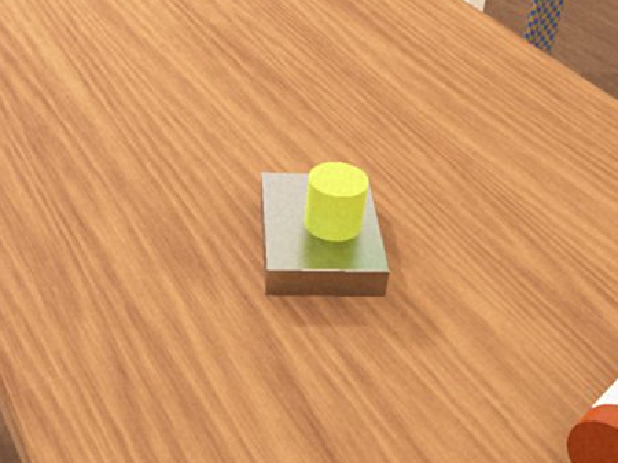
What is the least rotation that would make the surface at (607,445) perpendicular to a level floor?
0 deg

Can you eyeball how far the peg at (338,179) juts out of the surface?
3.1 cm

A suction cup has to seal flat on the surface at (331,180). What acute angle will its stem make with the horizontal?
90 deg

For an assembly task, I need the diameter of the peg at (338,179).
3.4 cm

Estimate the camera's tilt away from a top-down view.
52 deg

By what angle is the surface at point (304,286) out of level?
90 deg

